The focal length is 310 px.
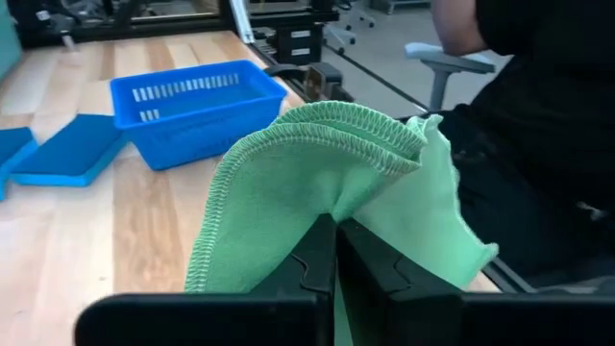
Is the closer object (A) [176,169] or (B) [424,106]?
(A) [176,169]

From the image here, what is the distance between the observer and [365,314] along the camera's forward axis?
0.233 feet

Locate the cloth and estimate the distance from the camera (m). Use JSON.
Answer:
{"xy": [336, 201], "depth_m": 0.101}

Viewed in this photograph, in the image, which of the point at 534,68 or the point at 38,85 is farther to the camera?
the point at 534,68

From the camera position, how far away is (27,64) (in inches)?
19.65

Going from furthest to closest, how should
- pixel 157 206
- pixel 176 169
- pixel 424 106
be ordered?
pixel 424 106, pixel 176 169, pixel 157 206

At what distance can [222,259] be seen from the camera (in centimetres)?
10.0

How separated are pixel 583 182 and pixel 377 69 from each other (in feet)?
8.140

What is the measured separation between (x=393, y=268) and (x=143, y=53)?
0.639m

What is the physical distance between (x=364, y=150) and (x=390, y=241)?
3.9 centimetres

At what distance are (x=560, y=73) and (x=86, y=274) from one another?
699 mm

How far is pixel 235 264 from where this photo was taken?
3.97 inches

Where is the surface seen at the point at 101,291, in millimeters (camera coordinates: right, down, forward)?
(-137, 76, 202)

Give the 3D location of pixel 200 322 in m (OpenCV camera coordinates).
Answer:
(-0.012, 0.017, 0.035)

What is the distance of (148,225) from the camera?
24.8cm

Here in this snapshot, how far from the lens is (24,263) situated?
0.215m

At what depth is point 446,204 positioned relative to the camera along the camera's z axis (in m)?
0.125

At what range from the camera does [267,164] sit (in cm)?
9.8
